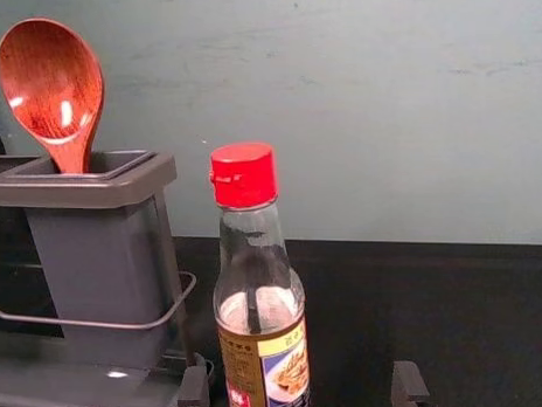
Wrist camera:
pixel (484,377)-the soy sauce bottle at pixel (265,365) closer to camera:
the soy sauce bottle at pixel (265,365)
the soy sauce bottle at pixel (265,365) ↔ pixel (291,105) distance:
58.1 centimetres
pixel (165,238) observed depth:
26.3 centimetres
greater camera distance (pixel (143,357), pixel (291,105)):
pixel (291,105)
